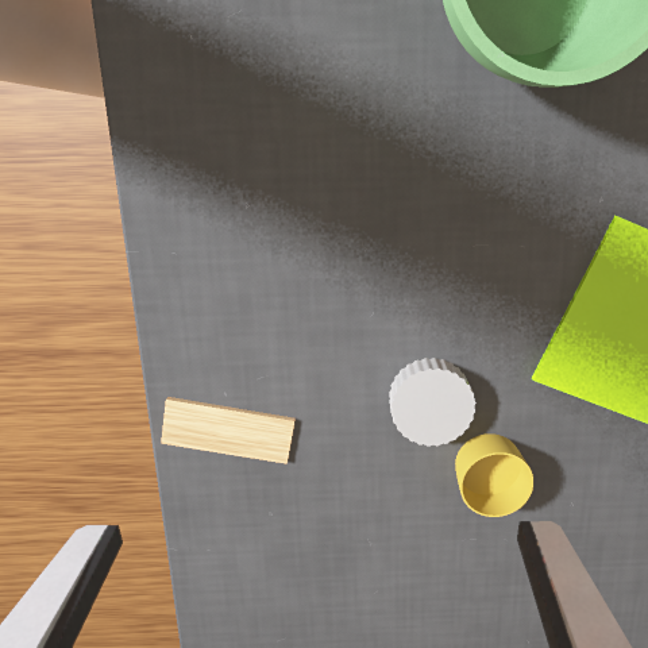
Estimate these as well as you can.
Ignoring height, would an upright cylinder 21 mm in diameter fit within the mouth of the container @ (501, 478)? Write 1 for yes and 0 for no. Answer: 1
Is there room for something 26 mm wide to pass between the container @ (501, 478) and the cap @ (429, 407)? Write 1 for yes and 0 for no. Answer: 0
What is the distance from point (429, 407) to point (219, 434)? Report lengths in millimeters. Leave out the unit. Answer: 117
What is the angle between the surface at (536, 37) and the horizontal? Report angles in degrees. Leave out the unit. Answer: 0
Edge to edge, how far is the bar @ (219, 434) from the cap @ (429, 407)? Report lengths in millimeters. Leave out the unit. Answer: 53
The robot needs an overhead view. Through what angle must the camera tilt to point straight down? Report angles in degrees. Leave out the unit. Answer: 17
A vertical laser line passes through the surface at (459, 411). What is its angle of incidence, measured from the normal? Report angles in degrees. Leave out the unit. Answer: 0
